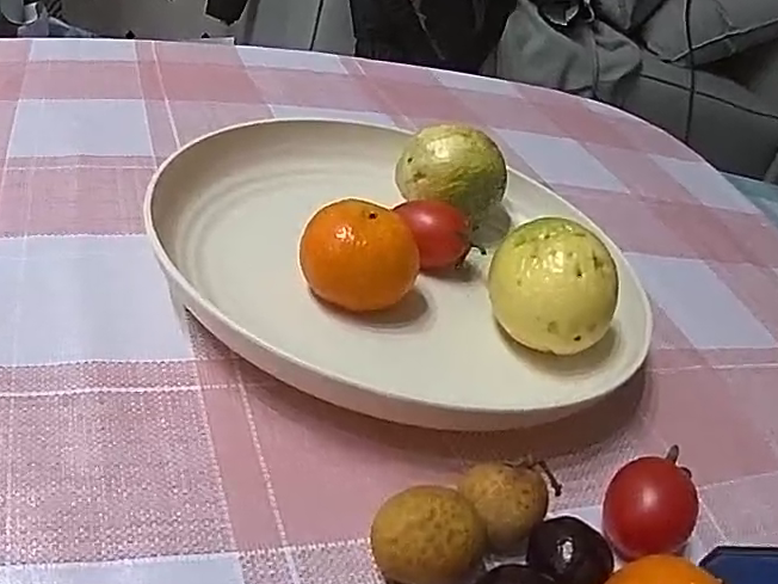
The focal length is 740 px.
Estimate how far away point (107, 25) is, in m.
1.693
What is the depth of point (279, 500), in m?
0.196
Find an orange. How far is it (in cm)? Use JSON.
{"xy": [357, 251], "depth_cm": 23.9}
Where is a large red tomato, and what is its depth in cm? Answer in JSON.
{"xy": [648, 498], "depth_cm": 18.7}
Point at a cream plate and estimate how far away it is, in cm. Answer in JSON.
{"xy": [224, 213], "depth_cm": 28.9}
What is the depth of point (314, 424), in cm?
22.0
